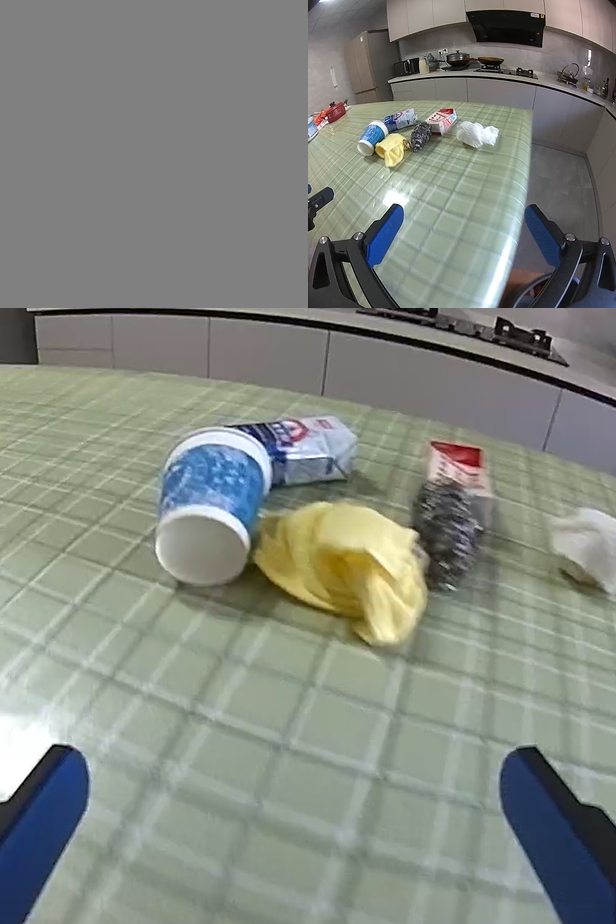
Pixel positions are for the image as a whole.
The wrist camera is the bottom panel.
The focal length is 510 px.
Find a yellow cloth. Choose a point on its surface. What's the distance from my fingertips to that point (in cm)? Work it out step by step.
Where the fingertips would meet: pixel (286, 740), depth ≈ 13.1 cm
Yellow cloth: pixel (346, 569), depth ≈ 25.8 cm
Forward = object depth − fingertip depth = 25.8 − 13.1 = 12.7 cm
Right of the fingertips ≈ 3.0 cm
Down from the fingertips ≈ -5.5 cm
Distance = √(forward² + right² + down²) = √(12.7² + 3.0² + (-5.5)²) = 14.2 cm
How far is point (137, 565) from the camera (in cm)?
30.0
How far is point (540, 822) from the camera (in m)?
0.09
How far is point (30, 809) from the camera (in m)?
0.08
